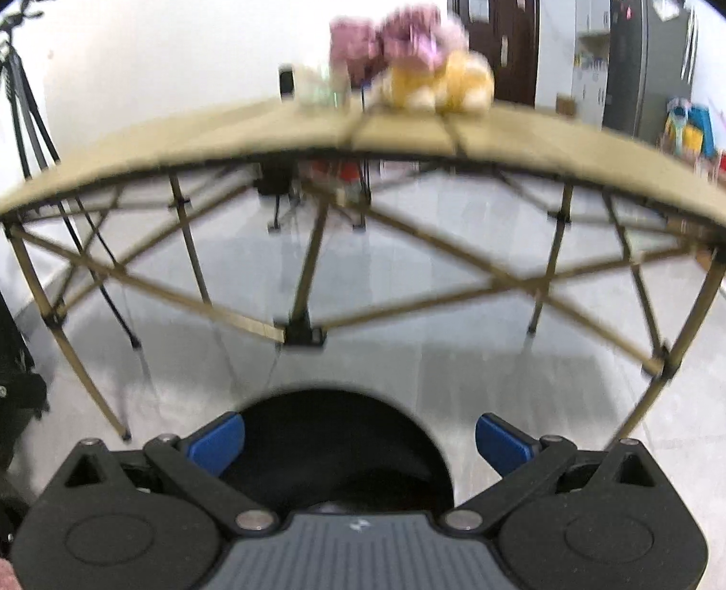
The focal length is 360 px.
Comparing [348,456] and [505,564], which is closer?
[505,564]

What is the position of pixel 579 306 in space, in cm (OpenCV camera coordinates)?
(60.7, 1.9, 86.6)

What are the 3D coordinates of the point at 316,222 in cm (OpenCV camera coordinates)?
(-5.3, -8.5, 40.8)

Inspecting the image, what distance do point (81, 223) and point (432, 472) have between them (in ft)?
6.421

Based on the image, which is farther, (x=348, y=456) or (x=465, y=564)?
(x=348, y=456)

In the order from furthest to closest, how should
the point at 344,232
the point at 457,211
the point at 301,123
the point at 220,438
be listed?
the point at 457,211, the point at 344,232, the point at 301,123, the point at 220,438

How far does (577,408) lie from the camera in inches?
23.35

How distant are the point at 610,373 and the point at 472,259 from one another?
0.674 metres

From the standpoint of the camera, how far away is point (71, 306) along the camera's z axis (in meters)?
0.349

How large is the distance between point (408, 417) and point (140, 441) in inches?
21.73

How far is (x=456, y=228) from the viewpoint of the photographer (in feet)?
4.075

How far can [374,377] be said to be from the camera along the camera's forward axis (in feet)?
2.232

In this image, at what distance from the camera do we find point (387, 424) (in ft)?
1.026

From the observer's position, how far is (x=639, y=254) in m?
0.230

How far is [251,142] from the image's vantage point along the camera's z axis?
0.588 ft

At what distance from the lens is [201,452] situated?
0.092 m

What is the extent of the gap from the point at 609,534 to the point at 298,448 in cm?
36.2

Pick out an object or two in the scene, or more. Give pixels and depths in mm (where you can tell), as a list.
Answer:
- black round trash bin [340, 446]: 360 mm
- tan slatted folding table [216, 129]
